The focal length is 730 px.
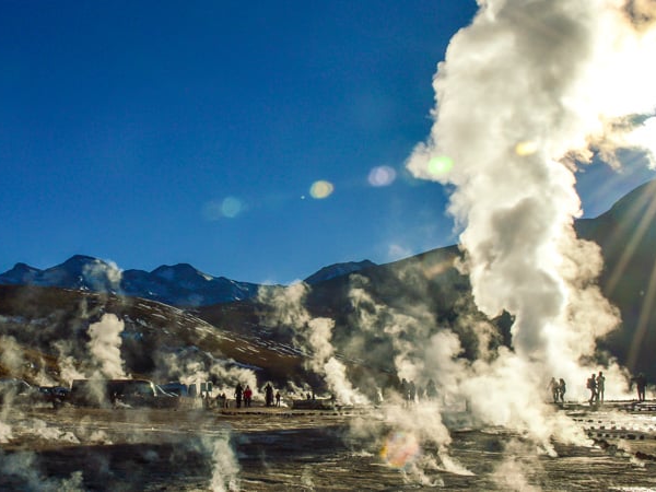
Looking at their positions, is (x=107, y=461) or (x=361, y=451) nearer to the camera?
(x=107, y=461)

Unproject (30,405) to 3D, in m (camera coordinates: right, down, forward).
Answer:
(-19.17, 10.25, 47.57)

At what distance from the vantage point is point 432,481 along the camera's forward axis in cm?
1140

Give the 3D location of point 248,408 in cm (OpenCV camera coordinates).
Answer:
(-596, 1225, 5512)

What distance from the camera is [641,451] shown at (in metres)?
16.6

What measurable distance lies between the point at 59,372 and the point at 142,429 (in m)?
59.3

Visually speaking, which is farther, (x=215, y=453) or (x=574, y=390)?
(x=574, y=390)

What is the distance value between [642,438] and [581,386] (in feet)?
98.5

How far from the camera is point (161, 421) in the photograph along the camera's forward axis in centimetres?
3048

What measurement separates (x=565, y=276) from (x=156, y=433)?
95.1ft

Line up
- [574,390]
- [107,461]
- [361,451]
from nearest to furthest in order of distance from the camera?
[107,461] → [361,451] → [574,390]

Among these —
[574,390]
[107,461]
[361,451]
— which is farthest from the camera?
[574,390]

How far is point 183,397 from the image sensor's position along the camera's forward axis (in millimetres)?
55949

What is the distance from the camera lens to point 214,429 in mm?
25417

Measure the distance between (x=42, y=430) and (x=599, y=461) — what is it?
48.0ft

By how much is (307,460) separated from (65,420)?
51.9ft

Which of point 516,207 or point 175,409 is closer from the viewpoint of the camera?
point 516,207

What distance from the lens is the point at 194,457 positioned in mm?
14625

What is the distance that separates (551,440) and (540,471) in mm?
7491

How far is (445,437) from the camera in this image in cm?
2105

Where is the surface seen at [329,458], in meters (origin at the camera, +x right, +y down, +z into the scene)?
(0.04, 4.55, 15.59)

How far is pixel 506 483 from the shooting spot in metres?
11.2

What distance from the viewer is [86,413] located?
3628 centimetres
